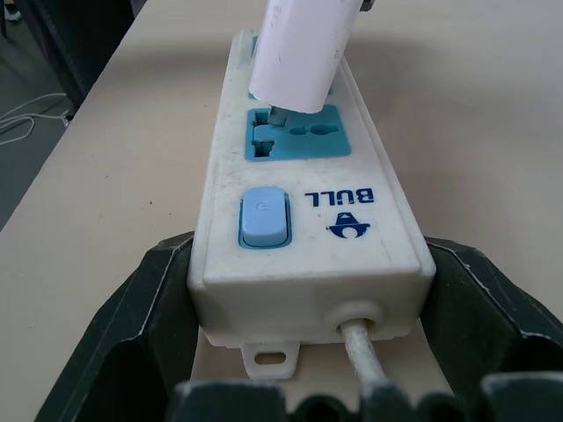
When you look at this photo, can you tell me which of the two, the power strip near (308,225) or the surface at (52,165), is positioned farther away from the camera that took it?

The surface at (52,165)

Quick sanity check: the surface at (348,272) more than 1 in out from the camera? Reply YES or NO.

YES

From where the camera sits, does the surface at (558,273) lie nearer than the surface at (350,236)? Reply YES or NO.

NO

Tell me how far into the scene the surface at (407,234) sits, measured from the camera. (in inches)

Approximately 3.2 in

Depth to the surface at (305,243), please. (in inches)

Approximately 3.2 in

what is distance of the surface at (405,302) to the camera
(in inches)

Approximately 3.2 in

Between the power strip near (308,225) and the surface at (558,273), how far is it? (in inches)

Approximately 3.7 in

